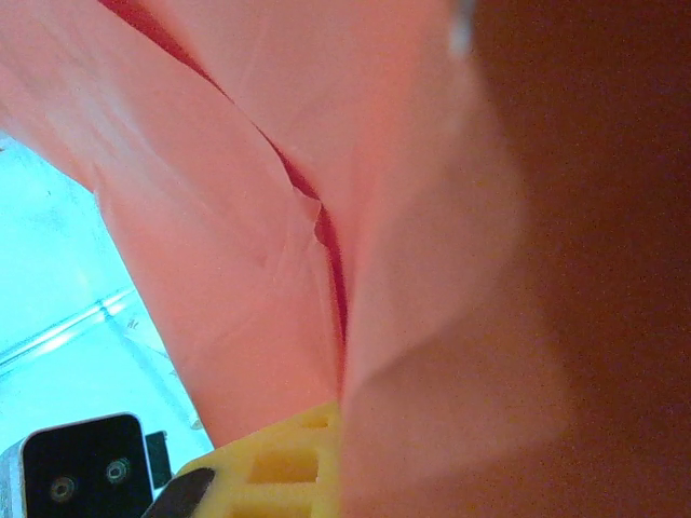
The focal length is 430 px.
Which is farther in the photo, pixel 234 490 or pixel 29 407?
pixel 29 407

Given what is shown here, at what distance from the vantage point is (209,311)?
6.46 inches

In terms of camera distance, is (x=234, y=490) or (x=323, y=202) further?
(x=323, y=202)

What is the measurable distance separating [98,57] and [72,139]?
0.060 metres

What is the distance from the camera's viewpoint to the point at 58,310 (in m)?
0.789

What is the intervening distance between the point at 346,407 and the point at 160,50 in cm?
12.2

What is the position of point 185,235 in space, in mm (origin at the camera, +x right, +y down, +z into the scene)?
(-62, -10, 163)

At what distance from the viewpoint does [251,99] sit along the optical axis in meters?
0.116

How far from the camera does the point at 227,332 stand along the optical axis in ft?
0.520

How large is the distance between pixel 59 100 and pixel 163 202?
0.267 feet

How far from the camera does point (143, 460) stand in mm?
169

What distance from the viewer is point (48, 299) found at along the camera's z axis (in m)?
0.752

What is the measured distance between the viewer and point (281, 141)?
0.115 m

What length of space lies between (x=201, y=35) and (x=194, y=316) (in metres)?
0.104

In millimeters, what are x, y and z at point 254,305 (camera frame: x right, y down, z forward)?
(-31, 15, 146)

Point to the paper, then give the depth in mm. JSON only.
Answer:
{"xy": [248, 270], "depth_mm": 145}

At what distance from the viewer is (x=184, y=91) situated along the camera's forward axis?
0.136 metres

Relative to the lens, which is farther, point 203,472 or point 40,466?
point 40,466
